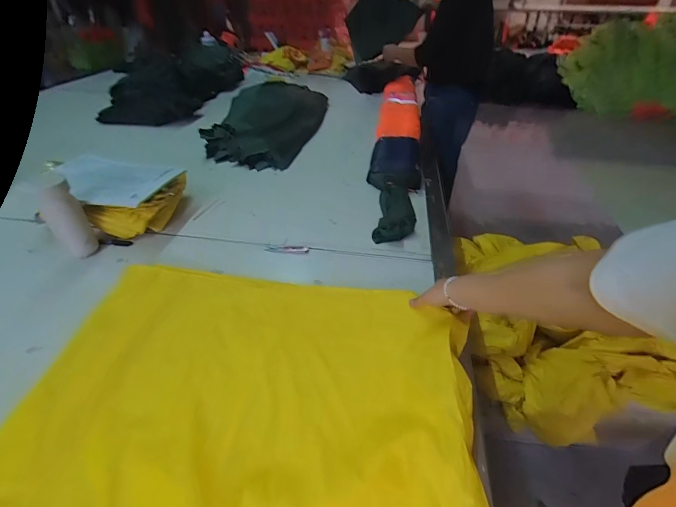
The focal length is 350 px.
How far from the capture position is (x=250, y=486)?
1.413ft

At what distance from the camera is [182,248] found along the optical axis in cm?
82.0

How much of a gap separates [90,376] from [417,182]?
0.896 metres

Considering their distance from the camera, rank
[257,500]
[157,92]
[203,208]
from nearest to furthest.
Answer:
1. [257,500]
2. [203,208]
3. [157,92]

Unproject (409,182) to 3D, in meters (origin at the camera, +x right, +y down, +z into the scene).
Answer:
(0.211, -0.209, 1.048)

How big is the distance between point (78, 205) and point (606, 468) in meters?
1.512

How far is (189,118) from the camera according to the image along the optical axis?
1588 mm

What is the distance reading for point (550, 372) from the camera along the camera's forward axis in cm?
94.9

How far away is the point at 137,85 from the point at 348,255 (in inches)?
45.67

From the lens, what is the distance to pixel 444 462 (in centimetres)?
43.1

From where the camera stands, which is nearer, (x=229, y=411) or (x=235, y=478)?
(x=235, y=478)

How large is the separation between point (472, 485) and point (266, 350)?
356 millimetres

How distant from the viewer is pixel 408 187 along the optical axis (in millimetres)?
1032

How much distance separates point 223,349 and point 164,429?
14.9 centimetres

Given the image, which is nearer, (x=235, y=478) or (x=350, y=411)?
(x=235, y=478)

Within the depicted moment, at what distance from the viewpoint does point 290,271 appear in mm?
792

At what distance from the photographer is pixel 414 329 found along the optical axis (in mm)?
607

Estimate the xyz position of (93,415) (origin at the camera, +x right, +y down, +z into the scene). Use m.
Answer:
(-0.340, 0.225, 0.492)

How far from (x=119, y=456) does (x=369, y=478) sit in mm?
321

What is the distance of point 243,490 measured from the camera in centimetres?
42.8

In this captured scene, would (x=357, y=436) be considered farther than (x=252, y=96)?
No

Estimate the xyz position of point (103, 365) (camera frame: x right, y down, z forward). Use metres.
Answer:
(-0.365, 0.174, 0.551)

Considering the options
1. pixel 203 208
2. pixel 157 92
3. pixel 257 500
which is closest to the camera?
pixel 257 500
